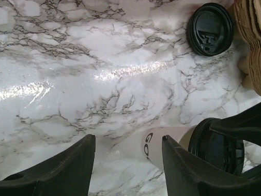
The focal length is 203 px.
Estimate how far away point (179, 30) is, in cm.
37.3
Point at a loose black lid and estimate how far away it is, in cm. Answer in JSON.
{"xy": [210, 28], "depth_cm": 37.8}
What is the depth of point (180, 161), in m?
0.093
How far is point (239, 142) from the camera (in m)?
0.251
